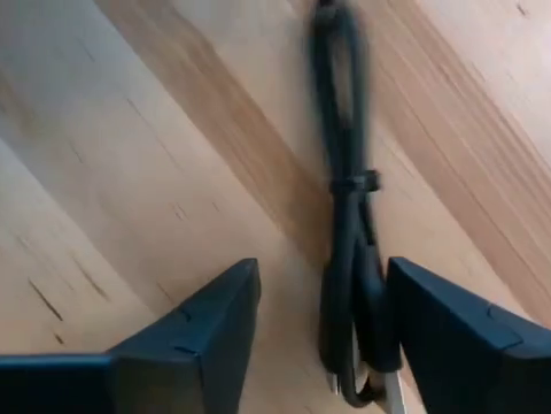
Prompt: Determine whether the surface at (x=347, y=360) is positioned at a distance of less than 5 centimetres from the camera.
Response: no

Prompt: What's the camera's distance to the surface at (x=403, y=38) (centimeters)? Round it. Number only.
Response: 10

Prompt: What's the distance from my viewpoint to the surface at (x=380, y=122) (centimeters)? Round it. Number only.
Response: 10

